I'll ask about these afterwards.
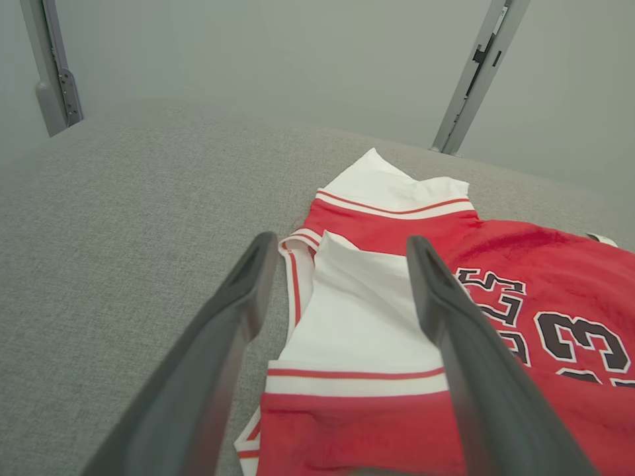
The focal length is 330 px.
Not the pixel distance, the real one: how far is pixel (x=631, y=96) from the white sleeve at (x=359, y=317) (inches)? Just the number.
39.4
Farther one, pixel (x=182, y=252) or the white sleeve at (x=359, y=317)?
pixel (x=182, y=252)
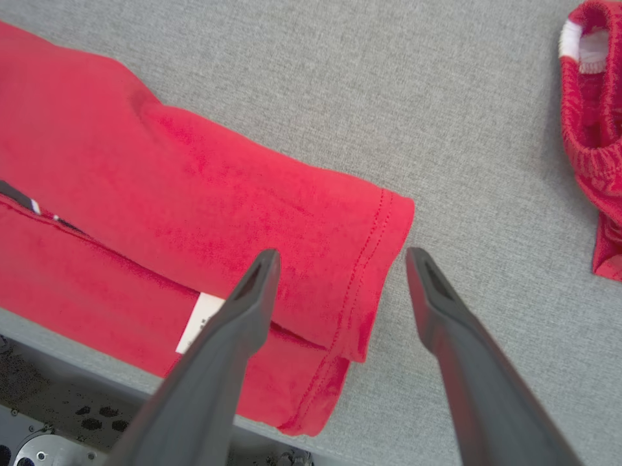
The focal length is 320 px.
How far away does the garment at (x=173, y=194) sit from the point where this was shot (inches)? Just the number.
5.9
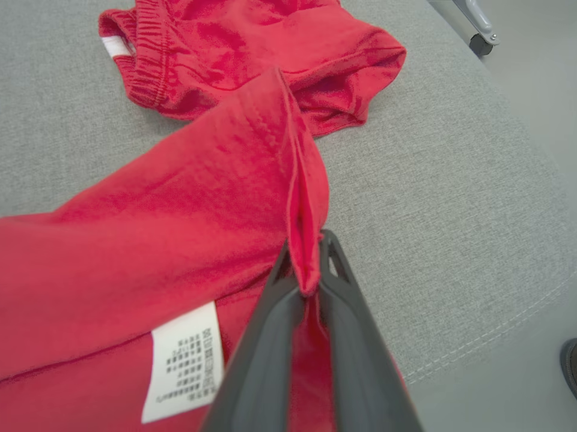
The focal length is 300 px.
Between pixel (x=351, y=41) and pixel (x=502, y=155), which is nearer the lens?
pixel (x=351, y=41)
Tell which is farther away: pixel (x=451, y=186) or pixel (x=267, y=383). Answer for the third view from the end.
pixel (x=451, y=186)
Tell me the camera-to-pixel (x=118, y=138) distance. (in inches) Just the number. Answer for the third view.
7.9
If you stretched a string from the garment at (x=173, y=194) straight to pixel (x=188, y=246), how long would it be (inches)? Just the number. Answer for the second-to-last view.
1.0
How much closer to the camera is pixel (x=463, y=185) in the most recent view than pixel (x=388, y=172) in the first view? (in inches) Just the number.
6.3
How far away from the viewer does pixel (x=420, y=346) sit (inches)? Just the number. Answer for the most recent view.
6.9
